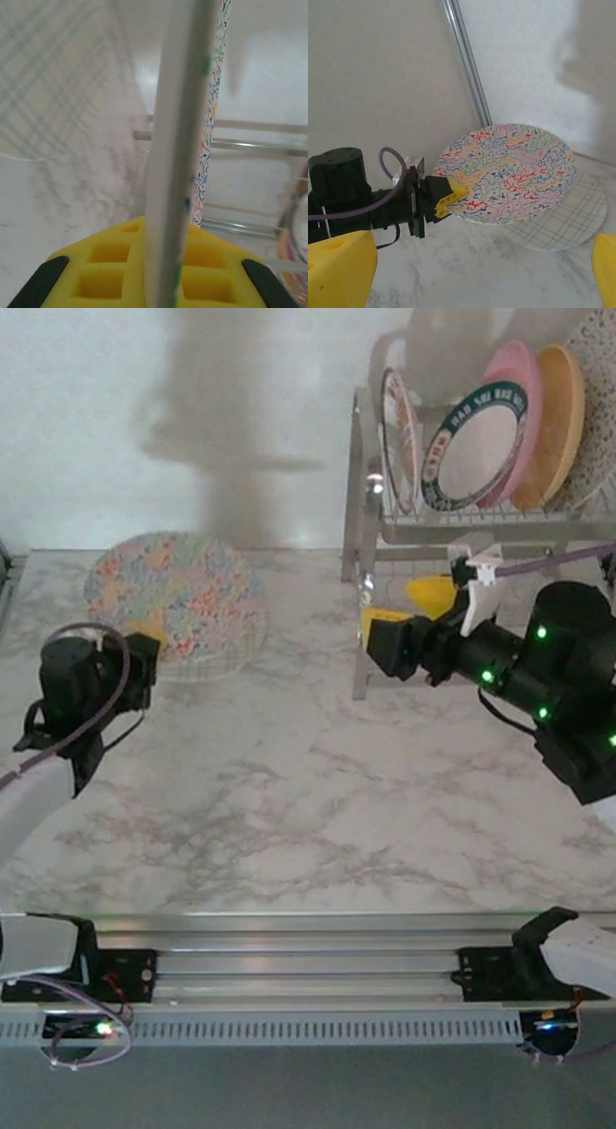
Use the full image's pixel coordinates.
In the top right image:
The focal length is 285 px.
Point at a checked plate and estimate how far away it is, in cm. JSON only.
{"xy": [565, 225], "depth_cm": 58.6}
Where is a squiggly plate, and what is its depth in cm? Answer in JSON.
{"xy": [504, 171], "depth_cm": 50.2}
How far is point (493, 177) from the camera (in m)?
0.50
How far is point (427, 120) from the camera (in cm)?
87.7
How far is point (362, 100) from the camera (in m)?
0.73
